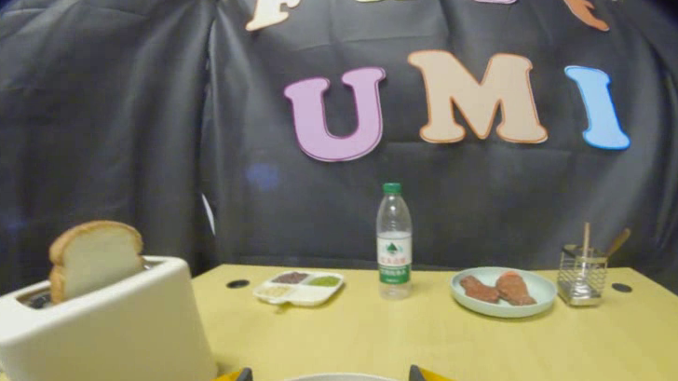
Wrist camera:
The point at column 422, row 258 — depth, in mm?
811 mm.
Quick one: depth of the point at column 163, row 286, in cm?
22.2 cm.
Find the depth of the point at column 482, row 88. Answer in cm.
75.4 cm.
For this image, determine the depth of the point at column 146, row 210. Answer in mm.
764 mm.
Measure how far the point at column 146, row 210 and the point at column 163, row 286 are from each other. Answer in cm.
67.6 cm.
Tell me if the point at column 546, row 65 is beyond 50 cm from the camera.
Yes.
